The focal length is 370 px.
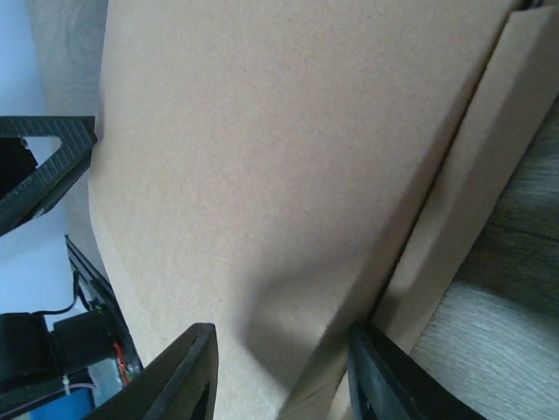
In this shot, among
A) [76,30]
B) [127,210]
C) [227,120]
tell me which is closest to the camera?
[227,120]

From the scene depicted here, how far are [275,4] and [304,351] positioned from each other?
0.289 feet

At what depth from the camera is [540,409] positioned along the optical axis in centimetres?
9.8

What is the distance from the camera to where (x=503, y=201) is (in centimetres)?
9.5

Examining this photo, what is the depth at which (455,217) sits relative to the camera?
0.080m

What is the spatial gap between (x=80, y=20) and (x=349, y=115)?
375 millimetres

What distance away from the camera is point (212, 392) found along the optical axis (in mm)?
90

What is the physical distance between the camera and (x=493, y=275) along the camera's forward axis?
0.330 ft

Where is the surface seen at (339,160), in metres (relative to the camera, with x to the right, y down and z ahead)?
(0.013, -0.011, 0.082)

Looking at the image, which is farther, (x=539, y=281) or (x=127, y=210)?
(x=127, y=210)

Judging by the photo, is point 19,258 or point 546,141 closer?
point 546,141

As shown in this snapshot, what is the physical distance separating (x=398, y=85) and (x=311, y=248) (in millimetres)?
40

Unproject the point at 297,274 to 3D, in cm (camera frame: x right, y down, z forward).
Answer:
(0.4, 1.6, 9.0)

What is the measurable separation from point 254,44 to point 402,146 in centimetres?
5.5

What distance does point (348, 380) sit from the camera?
0.101 m

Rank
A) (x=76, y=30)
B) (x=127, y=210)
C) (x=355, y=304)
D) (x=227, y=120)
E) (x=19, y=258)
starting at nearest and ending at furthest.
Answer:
(x=355, y=304) < (x=227, y=120) < (x=127, y=210) < (x=76, y=30) < (x=19, y=258)

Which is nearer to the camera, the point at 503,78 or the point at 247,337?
the point at 503,78

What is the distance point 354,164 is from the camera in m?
0.079

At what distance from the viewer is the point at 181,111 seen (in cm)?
13.2

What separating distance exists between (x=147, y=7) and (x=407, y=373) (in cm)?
16.3

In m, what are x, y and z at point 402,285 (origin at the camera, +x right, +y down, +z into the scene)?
(0.029, 0.018, 0.086)

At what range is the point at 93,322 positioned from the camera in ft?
1.413

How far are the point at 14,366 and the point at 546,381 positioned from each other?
438 mm
